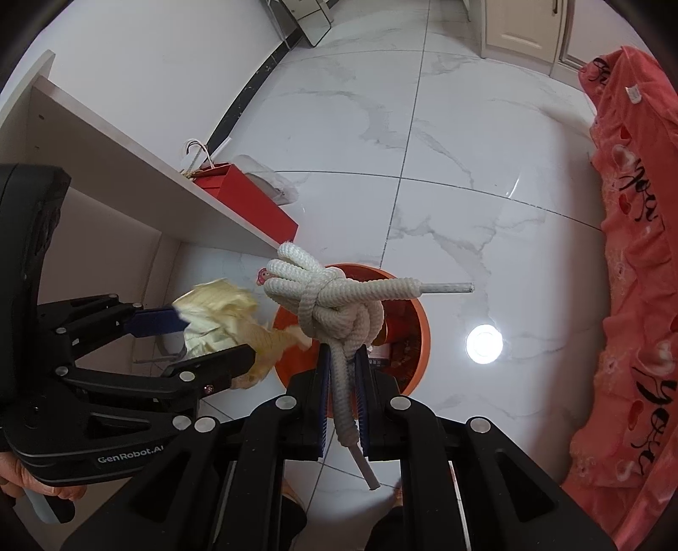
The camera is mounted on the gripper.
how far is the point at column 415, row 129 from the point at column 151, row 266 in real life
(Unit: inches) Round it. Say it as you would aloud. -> forty inches
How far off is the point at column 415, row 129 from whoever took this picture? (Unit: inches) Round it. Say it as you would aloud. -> twenty-six inches
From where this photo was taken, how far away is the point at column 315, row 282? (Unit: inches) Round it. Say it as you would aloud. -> five inches
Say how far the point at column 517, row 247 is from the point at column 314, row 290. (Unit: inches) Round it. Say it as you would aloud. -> twenty-four inches
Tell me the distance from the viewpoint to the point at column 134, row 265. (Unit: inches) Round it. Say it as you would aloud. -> twenty-eight inches
